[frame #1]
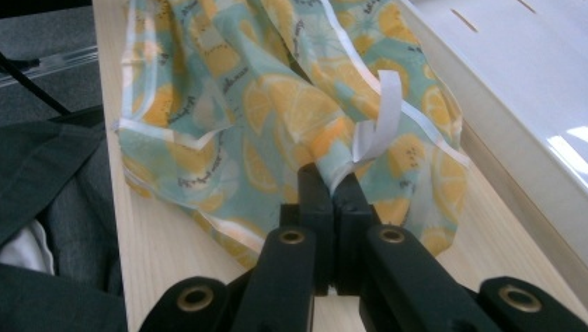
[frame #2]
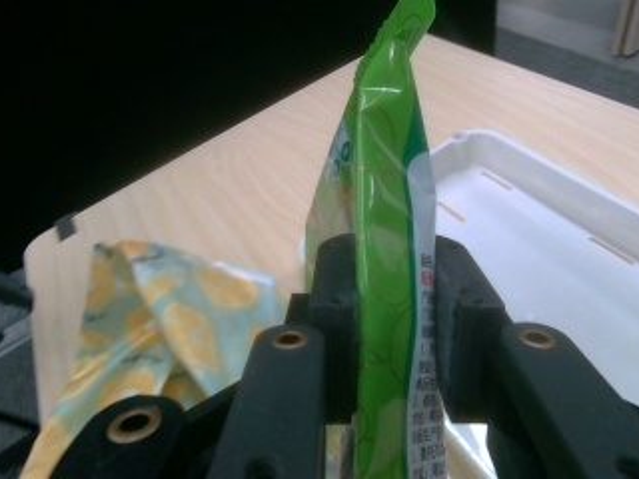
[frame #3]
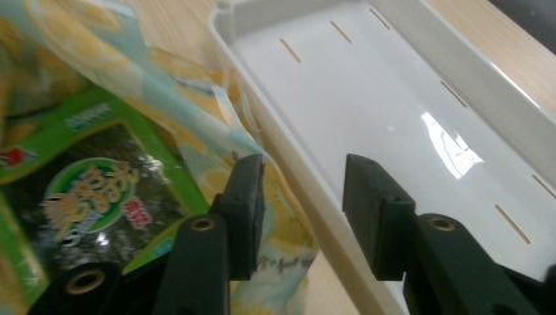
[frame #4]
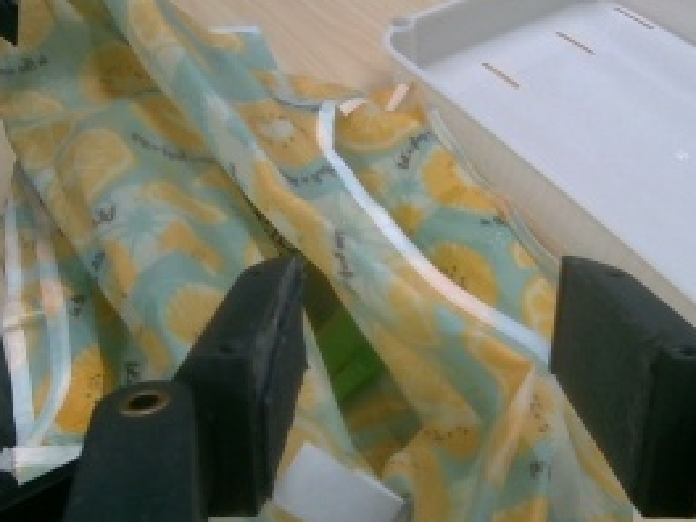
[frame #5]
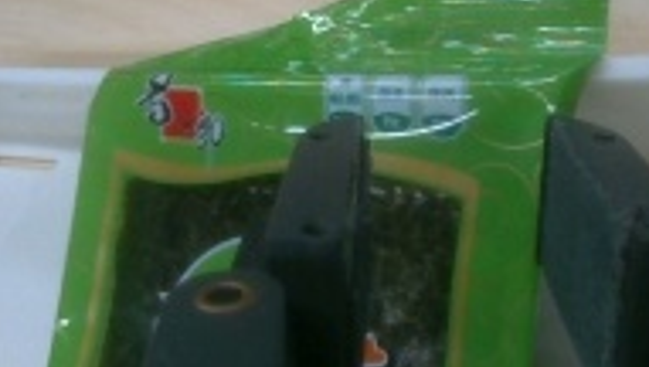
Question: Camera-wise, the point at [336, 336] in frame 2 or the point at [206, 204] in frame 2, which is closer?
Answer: the point at [336, 336] in frame 2

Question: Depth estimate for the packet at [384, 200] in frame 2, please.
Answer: 8.2 cm

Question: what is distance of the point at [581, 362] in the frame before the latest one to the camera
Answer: 9.0 cm

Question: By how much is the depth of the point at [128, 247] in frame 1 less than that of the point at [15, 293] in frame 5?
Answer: 7.0 cm

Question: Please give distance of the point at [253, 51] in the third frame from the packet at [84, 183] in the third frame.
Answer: 18.1 cm

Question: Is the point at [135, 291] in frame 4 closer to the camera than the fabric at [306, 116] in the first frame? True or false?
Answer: false

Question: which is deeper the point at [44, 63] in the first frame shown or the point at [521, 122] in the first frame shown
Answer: the point at [44, 63] in the first frame shown

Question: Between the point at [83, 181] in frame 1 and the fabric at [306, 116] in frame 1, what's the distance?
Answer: 25.4 cm

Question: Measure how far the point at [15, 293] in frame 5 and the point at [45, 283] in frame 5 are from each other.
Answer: 1.5 cm

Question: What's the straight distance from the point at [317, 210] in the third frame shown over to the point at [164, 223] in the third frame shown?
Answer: 10.8 cm

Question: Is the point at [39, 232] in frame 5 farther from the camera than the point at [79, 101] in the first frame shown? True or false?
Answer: false

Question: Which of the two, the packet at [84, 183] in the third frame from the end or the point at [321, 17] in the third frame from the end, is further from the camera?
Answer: the point at [321, 17] in the third frame from the end

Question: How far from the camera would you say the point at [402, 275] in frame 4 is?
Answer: 18.9 cm

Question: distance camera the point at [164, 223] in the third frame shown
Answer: 18.8 cm

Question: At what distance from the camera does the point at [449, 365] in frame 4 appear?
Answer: 18.0 cm

